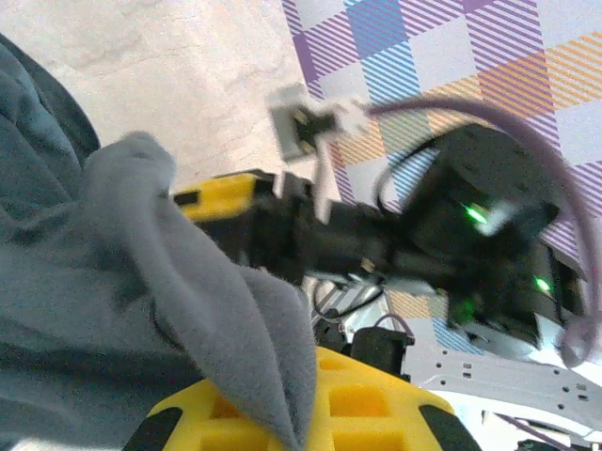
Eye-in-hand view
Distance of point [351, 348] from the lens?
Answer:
464 millimeters.
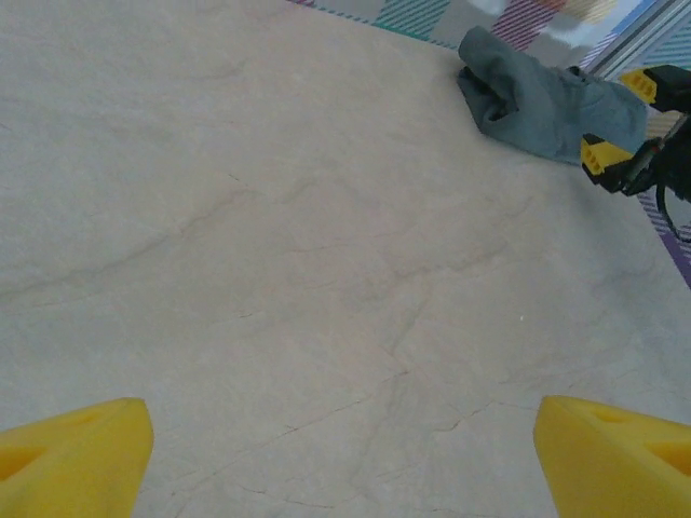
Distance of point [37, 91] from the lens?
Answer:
298 millimeters.
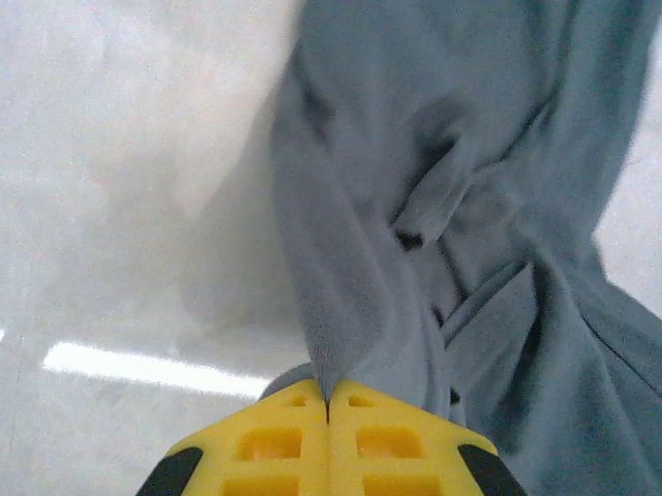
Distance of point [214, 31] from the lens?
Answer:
186 millimeters.
